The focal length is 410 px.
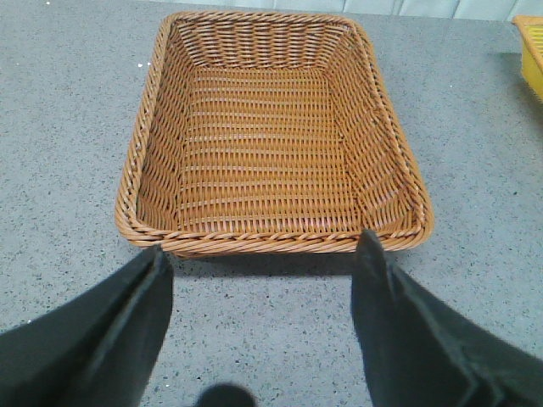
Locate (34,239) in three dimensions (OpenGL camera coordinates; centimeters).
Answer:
(-20.4, -4.7, -35.9)

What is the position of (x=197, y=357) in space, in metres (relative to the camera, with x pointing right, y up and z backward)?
(-0.054, -0.125, -0.304)

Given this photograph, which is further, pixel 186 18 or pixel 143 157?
pixel 186 18

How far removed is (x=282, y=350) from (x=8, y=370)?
274mm

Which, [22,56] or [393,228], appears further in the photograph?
[22,56]

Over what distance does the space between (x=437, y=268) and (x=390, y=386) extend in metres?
0.306

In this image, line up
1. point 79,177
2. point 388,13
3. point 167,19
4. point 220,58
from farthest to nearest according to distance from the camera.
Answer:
1. point 388,13
2. point 220,58
3. point 167,19
4. point 79,177

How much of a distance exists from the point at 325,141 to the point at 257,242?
7.56 inches

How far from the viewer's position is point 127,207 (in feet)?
1.000

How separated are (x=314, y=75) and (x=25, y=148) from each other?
0.340m

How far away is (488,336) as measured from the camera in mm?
74

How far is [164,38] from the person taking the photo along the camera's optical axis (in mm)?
467

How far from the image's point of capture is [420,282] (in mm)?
358

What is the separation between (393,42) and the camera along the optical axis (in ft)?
2.076

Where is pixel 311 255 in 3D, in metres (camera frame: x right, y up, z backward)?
(0.035, -0.063, -0.366)

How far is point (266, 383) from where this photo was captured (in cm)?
29.5

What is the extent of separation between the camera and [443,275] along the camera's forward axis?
0.365 m

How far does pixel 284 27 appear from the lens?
51.8cm

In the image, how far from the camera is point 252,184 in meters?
0.400

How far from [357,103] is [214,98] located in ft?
0.542

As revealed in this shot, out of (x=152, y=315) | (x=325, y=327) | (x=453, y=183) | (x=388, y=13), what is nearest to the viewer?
(x=152, y=315)

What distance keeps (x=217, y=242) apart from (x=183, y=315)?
7.5cm

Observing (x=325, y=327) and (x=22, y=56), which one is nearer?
(x=325, y=327)
